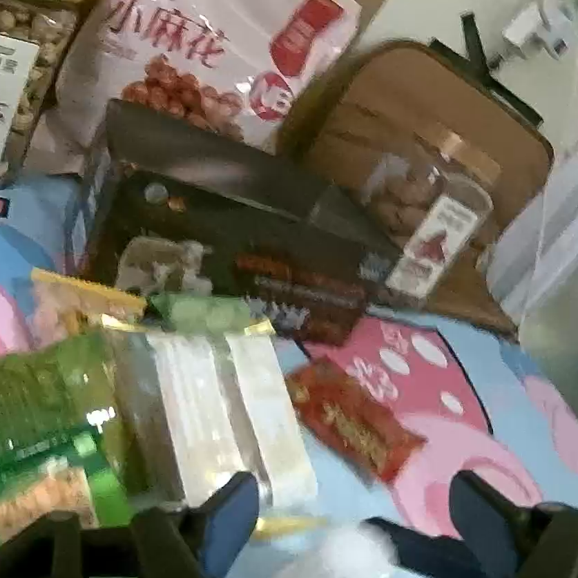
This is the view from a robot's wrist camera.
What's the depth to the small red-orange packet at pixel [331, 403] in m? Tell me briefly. Close to 0.305 m.
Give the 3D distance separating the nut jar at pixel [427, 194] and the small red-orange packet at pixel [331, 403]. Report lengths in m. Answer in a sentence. The distance is about 0.218 m.
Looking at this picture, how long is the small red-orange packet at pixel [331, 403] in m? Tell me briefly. 0.088 m or so.
